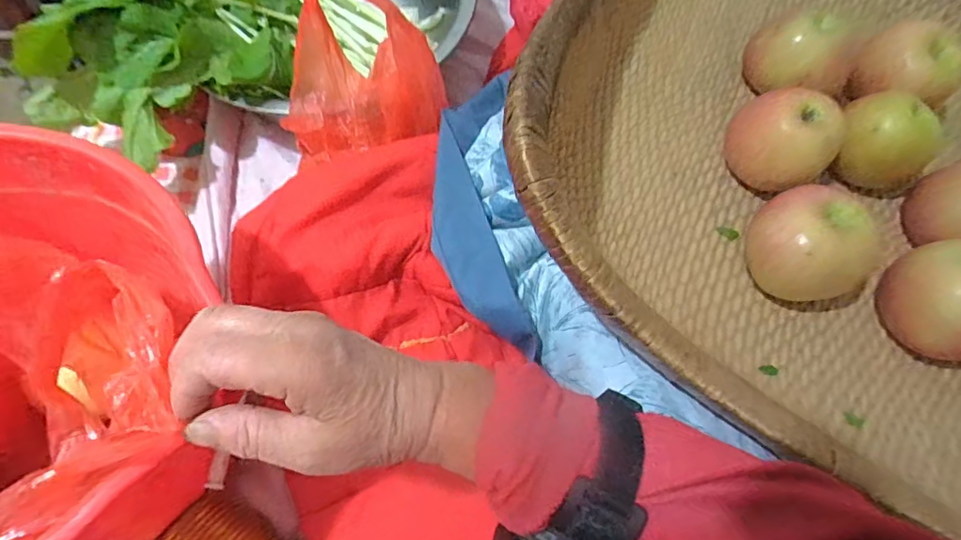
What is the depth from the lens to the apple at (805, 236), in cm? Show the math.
Edges: (744, 243), (882, 243)
Physical size across the view ≈ 10.9 cm
Size in the image = 882 - 744 = 138 px
Focal length ≈ 540 px
Depth = focal length * physical size / size in the image = 540 * 10.9 / 138 = 42.7 cm
